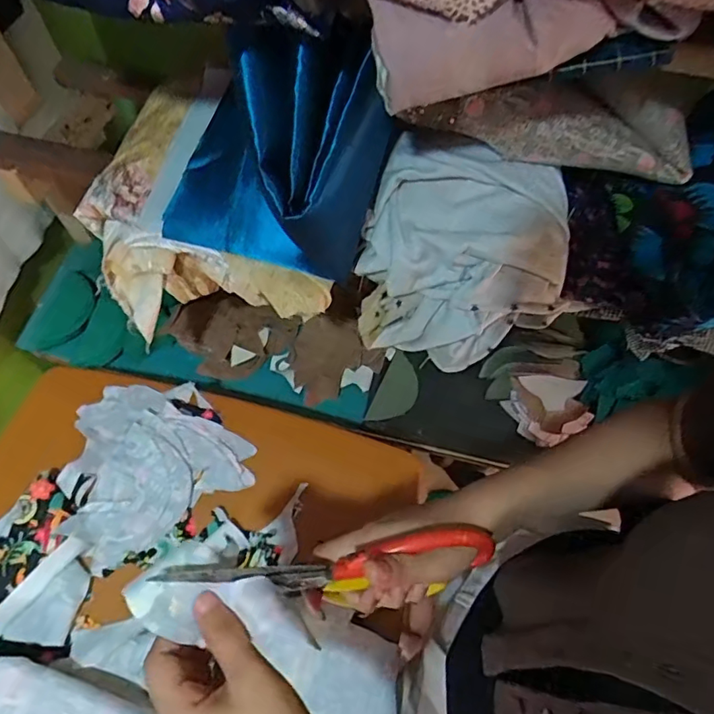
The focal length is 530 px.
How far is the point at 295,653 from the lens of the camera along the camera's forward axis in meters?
0.49

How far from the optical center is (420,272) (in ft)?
1.53

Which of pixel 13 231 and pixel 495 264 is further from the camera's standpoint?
pixel 13 231

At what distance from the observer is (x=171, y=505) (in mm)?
559

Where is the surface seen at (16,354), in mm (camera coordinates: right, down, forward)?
(-535, -5, 832)

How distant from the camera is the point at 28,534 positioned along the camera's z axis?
20.47 inches

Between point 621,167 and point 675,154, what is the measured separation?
0.04 metres

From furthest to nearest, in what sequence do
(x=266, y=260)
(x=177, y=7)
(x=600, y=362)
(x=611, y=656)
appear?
1. (x=600, y=362)
2. (x=266, y=260)
3. (x=177, y=7)
4. (x=611, y=656)

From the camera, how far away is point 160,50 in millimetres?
603

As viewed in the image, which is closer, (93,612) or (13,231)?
(93,612)

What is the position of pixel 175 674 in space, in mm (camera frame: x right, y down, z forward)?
(-96, 168, 280)

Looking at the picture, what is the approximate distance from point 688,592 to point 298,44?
1.273 ft

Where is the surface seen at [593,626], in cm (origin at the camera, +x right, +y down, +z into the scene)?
(11.5, 13.2, 25.8)

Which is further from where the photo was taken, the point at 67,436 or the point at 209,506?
the point at 67,436

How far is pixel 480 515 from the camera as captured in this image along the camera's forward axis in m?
0.35

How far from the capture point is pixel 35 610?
1.646 feet

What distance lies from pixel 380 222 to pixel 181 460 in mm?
331

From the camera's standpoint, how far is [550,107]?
1.397 ft

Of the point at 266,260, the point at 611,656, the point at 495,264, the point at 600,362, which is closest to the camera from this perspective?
the point at 611,656

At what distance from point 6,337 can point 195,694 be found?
2.451ft

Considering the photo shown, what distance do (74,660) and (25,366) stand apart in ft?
1.70

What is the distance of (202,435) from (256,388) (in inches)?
6.10

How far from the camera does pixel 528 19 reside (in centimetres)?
30.2
